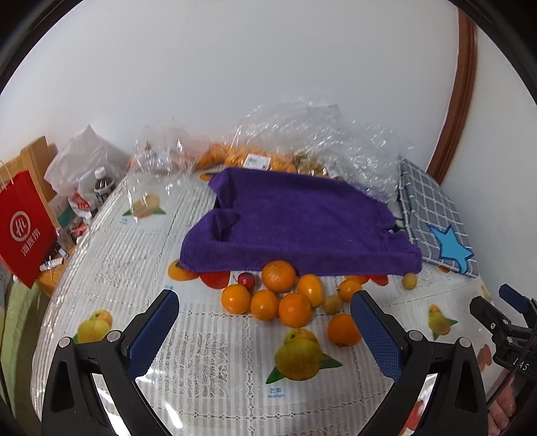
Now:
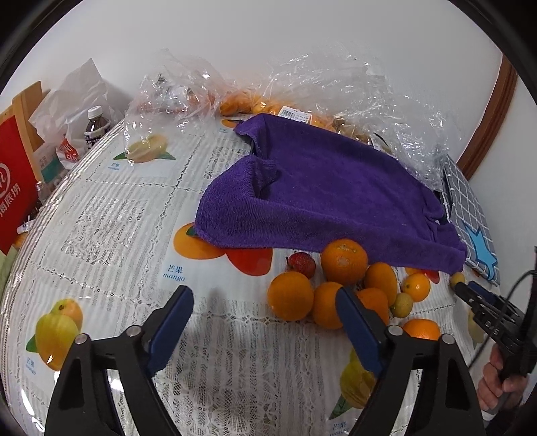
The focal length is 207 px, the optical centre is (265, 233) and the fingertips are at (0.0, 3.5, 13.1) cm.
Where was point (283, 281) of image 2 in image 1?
[229, 291]
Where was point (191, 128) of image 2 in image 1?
[175, 186]
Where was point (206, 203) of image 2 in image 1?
[185, 246]
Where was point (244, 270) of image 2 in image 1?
[211, 286]
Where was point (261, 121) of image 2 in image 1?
[225, 177]
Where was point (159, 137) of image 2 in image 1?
[153, 197]
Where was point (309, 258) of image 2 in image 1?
[251, 275]
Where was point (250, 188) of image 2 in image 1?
[211, 234]
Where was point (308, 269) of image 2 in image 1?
[250, 282]
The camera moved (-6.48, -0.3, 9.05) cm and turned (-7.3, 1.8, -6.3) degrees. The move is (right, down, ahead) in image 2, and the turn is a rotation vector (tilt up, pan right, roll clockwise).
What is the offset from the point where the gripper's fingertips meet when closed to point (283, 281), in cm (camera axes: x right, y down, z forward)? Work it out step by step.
Match in image 1: (229, 291)
Lens distortion: small
Corrected for the turn = (229, 291) rotated by (7.3, -1.8, 6.3) degrees = (219, 259)
Parallax in x = 219 - 283 = -64 px
Pixels from centre = 219 - 265 = -46 px
Depth = (focal length * move right - pixels from centre * move ahead) / parallax = (207 * (-6.48) - (-46) * 9.05) / (-64) = (-1341.36 - (-416.3)) / (-64) = -925.06 / (-64) = 14.5 cm
Right of the camera = (x - centre x) * depth / focal length = (283 - 265) * 14.5 / 207 = 1.3 cm
Down from the camera = (y - centre y) * depth / focal length = (281 - 233) * 14.5 / 207 = 3.4 cm
From the fingertips = (right, down, depth) - fingertips = (1.3, 3.4, 14.5) - (0.0, 3.5, 13.1) = (1.3, -0.1, 1.4) cm
Would the fingertips close on that exact spot? maybe
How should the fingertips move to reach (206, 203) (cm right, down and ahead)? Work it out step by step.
Match in image 1: (185, 246)
Lens distortion: too large to triangulate
Estimated depth ~ 16.5 cm
Right of the camera ~ -4.9 cm
Down from the camera ~ -2.5 cm
From the fingertips = (right, down, depth) - fingertips = (-4.9, -2.5, 16.5) - (0.0, 3.5, 13.1) = (-4.9, -6.0, 3.4) cm
Would the fingertips close on that exact spot? no
